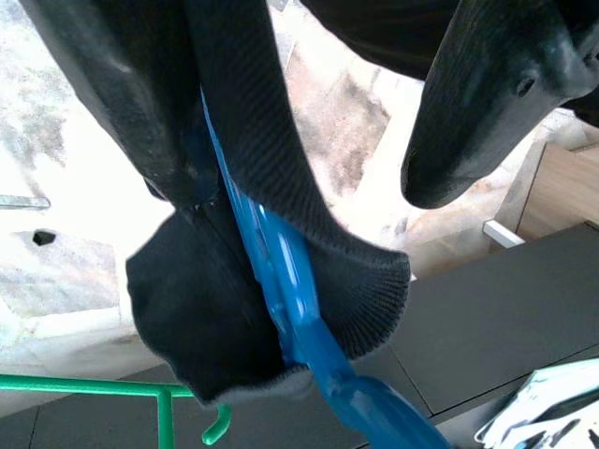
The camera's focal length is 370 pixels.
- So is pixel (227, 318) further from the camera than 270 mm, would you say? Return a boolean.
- False
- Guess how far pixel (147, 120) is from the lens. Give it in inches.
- Around 2.4 in.
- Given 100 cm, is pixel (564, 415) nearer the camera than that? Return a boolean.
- True
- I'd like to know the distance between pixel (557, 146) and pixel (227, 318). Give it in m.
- Around 1.439 m.
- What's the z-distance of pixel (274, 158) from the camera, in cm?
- Around 6.5 cm.
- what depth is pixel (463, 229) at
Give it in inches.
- Around 51.3 in.
